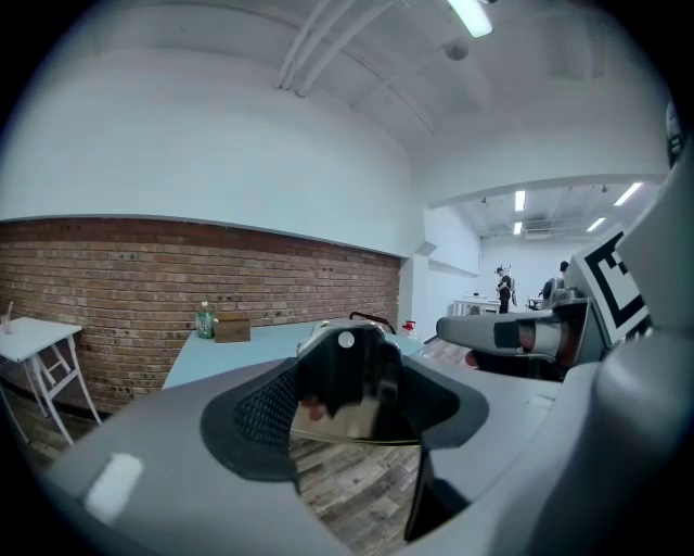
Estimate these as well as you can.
If you stretched a string from the surface at [271, 236] straight to the surface at [259, 232], how long would it be? Use a full sentence.
From the surface at [271, 236] to the surface at [259, 232] it is 8.6 cm.
camera to the surface at [259, 232] distance pls
Use a full sentence.
In this image, the depth of the surface at [259, 232] is roughly 102.4 cm.
Estimate the camera's range to the surface at [412, 298]. Use a full sentence.
The depth of the surface at [412, 298] is 187.8 cm.
what is the distance from camera to the surface at [345, 216] minus the distance to the surface at [271, 236]
Use a full sentence.
Along the optical axis, the surface at [345, 216] is offset behind the surface at [271, 236] by 22.6 cm.
Estimate the real-world distance between the surface at [246, 166] and the surface at [412, 298]. Reply in plain English.
Straight-line distance, the surface at [246, 166] to the surface at [412, 298]: 201.5 cm.
